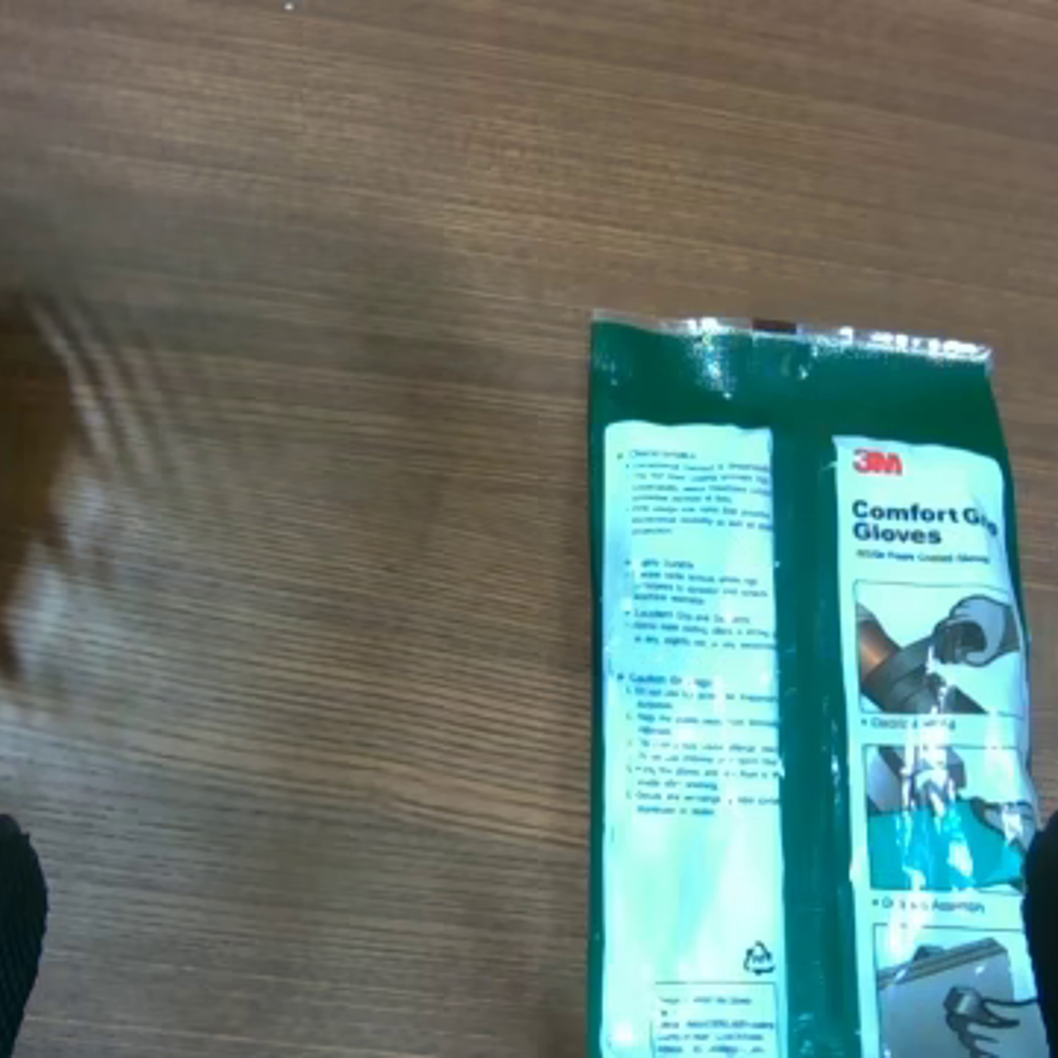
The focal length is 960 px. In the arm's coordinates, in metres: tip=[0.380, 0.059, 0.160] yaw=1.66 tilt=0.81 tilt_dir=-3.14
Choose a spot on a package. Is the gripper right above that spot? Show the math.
Package: pixel (815, 818)
Going straight down, the gripper lands at: (472, 875)
Error right in the picture ≈ 0.092 m
Error up in the picture ≈ 0.016 m
Picture right, in the arm's axes = (cos(yaw), sin(yaw)) = (cos(1.66), sin(1.66)) = (-0.089, 0.996)
Picture up, in the arm's axes = (-sin(yaw), cos(yaw)) = (-0.996, -0.089)
Move = error right × picture right + error up × picture up = 0.092 × (-0.089, 0.996) + 0.016 × (-0.996, -0.089) = (-0.024, 0.090) m
Goal = tip + move = (0.380, 0.059) + (-0.024, 0.090) = (0.356, 0.149) m
Length of the move = √((-0.024)² + 0.090²) = 0.093 m
Lined up (within 0.02 m)? 0.093 ≥ 0.02, so no
